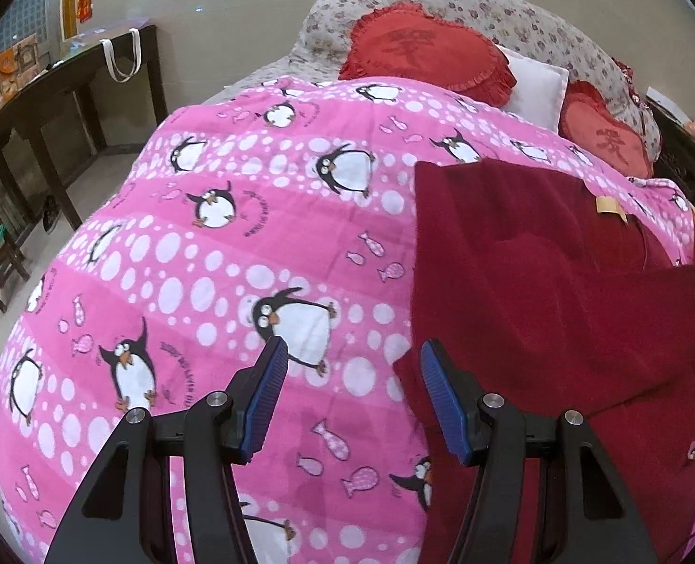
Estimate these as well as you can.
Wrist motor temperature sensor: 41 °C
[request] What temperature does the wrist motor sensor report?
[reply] 41 °C
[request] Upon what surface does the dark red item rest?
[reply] A pink penguin-patterned blanket
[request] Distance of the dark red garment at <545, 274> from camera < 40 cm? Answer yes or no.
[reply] Yes
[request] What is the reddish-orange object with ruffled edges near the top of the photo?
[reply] A cushion
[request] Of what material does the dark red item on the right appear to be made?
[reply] Soft fabric
